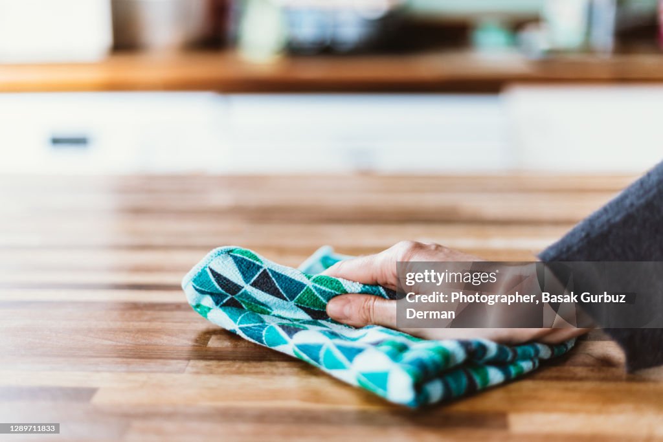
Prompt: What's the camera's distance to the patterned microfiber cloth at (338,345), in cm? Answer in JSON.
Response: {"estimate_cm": 59.2}

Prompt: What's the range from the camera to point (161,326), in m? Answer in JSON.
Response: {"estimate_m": 0.660}

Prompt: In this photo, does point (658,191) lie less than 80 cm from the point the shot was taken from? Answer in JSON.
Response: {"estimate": true}

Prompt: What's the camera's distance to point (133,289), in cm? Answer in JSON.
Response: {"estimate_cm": 72.6}

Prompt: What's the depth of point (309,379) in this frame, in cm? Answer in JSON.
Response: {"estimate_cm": 58.8}

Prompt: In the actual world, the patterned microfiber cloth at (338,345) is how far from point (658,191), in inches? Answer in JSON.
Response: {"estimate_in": 8.2}

